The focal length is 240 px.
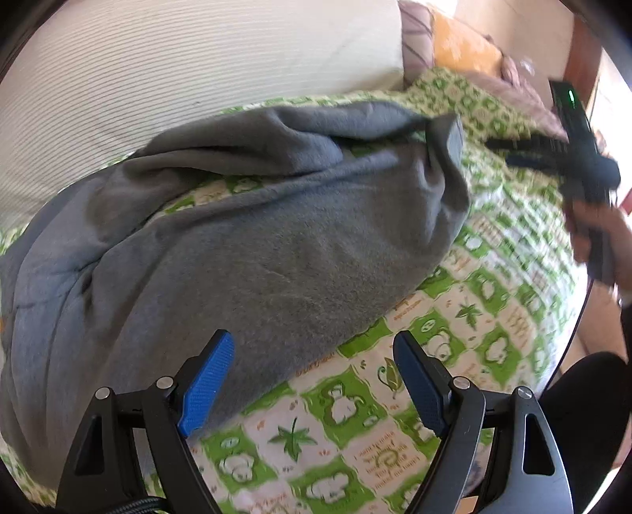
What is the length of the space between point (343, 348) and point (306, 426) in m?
0.049

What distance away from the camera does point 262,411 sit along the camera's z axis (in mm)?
112

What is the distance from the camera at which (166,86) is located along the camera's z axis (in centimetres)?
30.3

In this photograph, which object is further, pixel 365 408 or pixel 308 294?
pixel 308 294

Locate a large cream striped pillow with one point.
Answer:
(166, 79)

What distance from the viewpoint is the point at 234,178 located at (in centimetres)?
21.4

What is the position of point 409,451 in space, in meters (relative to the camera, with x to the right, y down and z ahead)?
(0.053, 0.103, 0.099)

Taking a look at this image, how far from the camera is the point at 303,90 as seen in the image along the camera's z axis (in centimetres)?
42.6

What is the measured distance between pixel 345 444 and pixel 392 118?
30.5 centimetres

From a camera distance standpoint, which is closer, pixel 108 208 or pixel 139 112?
pixel 108 208

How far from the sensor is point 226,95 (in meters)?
0.377

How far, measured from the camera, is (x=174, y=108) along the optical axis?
347 millimetres

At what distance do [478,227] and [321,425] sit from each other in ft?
0.713

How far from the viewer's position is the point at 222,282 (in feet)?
0.490

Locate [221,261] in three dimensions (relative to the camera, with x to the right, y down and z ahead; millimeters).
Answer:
(-62, -3, 157)

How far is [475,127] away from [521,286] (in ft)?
1.284

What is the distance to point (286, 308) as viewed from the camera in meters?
0.141

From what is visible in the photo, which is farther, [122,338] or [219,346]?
[122,338]
